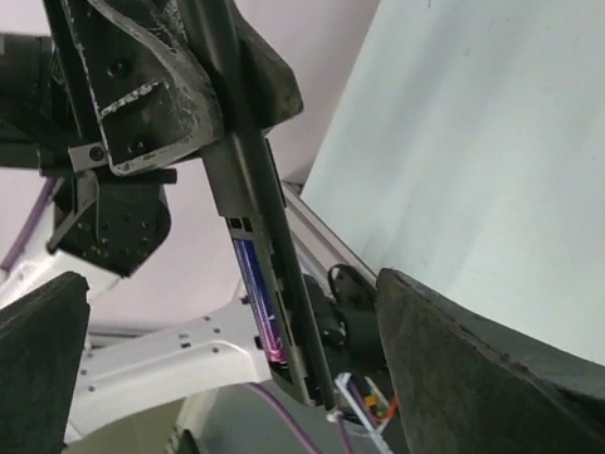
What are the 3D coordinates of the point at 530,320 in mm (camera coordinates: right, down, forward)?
(172, 71, 439)

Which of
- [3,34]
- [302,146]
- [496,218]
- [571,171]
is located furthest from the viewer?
[302,146]

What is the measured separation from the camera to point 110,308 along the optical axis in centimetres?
78.5

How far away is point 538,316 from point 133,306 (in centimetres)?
56.8

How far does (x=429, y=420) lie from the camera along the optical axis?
114mm

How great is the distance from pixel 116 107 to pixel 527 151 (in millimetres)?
368

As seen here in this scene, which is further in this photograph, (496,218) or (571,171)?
(496,218)

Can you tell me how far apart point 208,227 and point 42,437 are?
0.689 metres

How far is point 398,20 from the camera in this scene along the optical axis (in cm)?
62.3

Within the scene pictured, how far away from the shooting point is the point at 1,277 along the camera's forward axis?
340 mm

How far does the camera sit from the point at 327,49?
729mm

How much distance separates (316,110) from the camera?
766 mm

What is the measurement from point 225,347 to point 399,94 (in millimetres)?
334

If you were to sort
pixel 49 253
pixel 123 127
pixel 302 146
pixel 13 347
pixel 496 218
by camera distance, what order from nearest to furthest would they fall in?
pixel 13 347, pixel 123 127, pixel 49 253, pixel 496 218, pixel 302 146

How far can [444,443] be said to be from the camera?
0.348 feet

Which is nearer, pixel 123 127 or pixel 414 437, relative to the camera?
pixel 414 437

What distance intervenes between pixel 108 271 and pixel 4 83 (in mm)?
127

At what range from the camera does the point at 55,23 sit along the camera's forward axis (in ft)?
0.654

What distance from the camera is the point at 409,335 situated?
0.407 feet

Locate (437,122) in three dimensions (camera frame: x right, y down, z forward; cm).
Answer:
(13.0, -10.3, 55.1)

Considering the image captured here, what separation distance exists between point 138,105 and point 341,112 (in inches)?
20.56

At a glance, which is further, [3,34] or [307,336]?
[3,34]

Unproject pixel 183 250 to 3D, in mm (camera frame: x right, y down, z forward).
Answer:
(-179, 35, 789)
